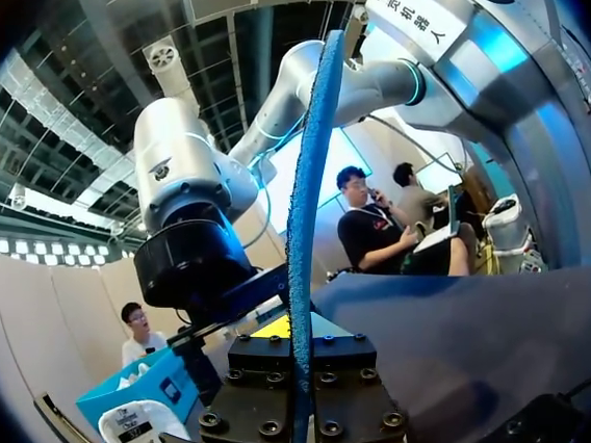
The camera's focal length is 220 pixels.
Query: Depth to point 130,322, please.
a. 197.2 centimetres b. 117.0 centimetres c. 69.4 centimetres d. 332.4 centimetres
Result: b
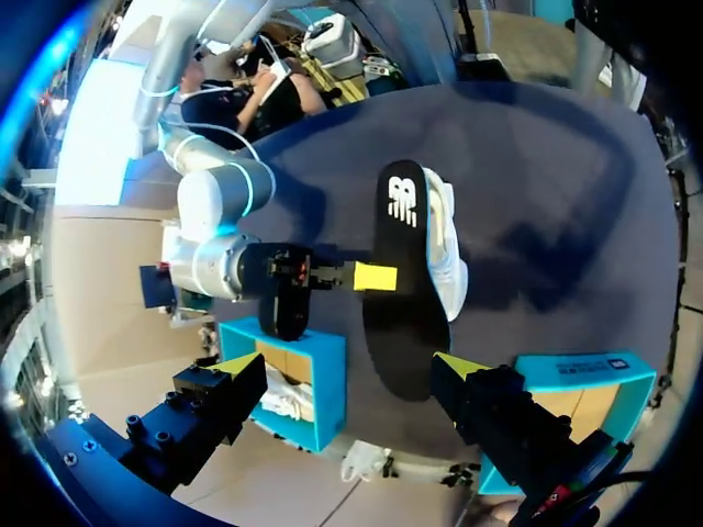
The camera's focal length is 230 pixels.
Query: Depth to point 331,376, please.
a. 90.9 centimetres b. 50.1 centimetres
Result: b
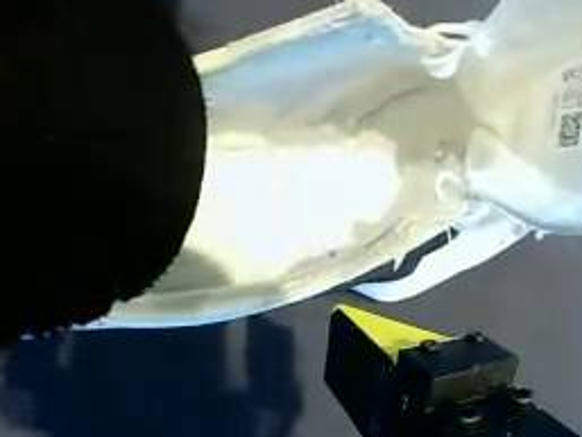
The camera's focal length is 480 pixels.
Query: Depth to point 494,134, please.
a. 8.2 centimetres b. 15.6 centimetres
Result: b
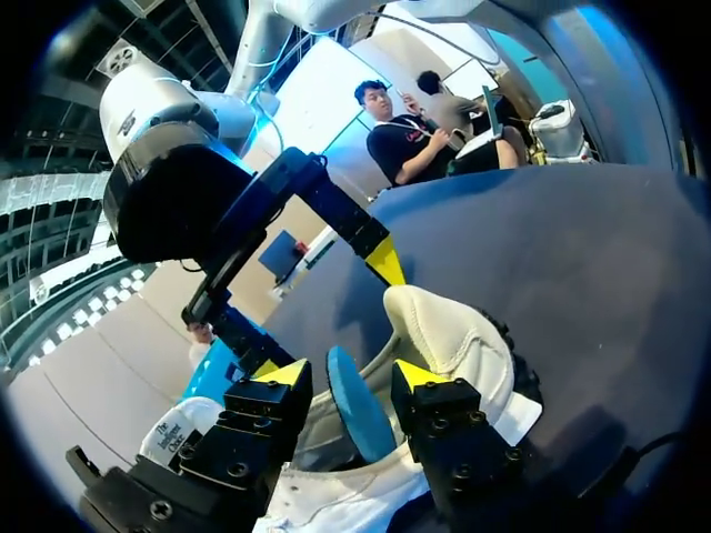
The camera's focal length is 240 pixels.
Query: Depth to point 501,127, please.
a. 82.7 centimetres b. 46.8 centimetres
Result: a
